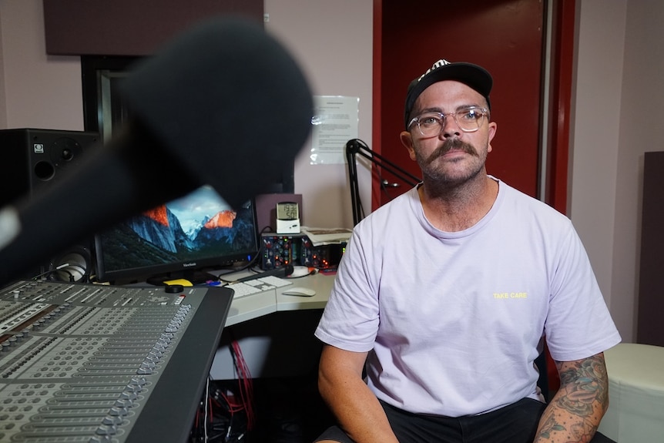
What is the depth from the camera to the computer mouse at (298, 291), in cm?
157.8
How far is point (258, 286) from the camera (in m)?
1.672
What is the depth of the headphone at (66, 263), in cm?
149.7
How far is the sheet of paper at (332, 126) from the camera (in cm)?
229.5
